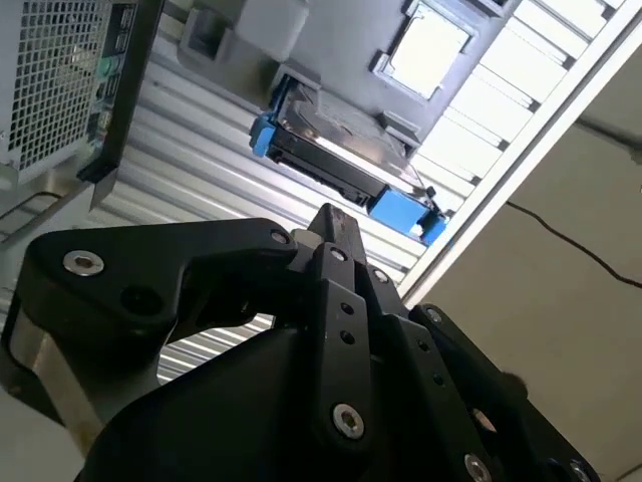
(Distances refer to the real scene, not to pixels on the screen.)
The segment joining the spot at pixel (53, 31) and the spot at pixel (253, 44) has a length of 4.4 inches.
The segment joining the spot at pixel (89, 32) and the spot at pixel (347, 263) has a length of 9.4 inches.
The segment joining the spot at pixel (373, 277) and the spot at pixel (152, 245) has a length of 2.5 inches.
